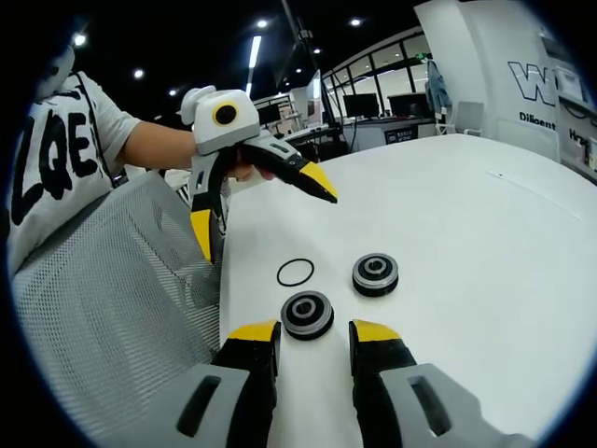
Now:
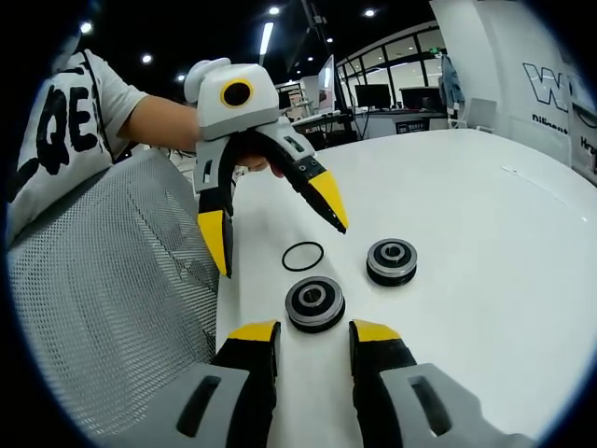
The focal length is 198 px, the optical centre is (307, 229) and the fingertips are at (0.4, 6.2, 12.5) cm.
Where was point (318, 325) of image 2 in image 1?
[311, 333]
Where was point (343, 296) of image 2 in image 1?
[332, 307]
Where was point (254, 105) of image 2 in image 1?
[240, 122]
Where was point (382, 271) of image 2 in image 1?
[366, 283]
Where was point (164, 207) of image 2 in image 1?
[164, 228]
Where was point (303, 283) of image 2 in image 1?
[296, 297]
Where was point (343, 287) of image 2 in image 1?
[332, 298]
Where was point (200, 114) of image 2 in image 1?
[195, 133]
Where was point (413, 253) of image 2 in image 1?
[394, 266]
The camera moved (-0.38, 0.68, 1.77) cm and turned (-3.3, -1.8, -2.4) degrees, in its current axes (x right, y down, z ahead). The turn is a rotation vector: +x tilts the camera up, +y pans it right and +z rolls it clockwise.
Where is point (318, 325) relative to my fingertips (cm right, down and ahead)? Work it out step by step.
Match in image 1: (311, 333)
Lens distortion: small
With the camera's turn undone = (311, 333) rotated by (3.3, 1.8, 2.4) degrees = (313, 319)
Shift in y = 319 - 325 = -6 px, too small to triangulate
Depth ≈ 12.1 cm
Right of the camera ≈ 0.7 cm
Down from the camera ≈ 6.4 cm
Offset = (right, down, depth) - fingertips = (0.7, 6.4, 12.1) - (0.4, 6.2, 12.5) = (0.3, 0.2, -0.4) cm
Between the fingers? yes
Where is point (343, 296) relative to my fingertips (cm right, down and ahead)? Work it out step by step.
Match in image 1: (332, 307)
Lens distortion: small
With the camera's turn undone = (332, 307) rotated by (3.3, 1.8, 2.4) degrees = (335, 295)
Shift in x = 335 - 343 = -8 px, too small to triangulate
Depth ≈ 14.5 cm
Right of the camera ≈ 2.8 cm
Down from the camera ≈ 5.2 cm
Offset = (right, down, depth) - fingertips = (2.8, 5.2, 14.5) - (0.4, 6.2, 12.5) = (2.4, -1.0, 2.0) cm
Between the fingers? no
